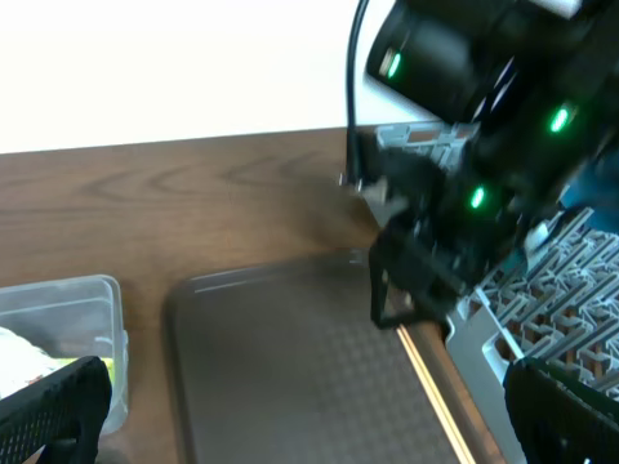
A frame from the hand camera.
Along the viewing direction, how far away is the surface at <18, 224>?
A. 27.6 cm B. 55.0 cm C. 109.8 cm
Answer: B. 55.0 cm
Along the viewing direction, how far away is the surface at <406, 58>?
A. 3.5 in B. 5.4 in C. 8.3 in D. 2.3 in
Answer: C. 8.3 in
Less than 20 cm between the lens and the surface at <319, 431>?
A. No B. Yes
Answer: A. No
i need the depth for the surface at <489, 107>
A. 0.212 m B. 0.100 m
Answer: A. 0.212 m
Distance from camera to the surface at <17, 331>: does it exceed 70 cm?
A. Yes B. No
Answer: B. No
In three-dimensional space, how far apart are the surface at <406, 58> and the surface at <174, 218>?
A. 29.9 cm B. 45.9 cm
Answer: B. 45.9 cm
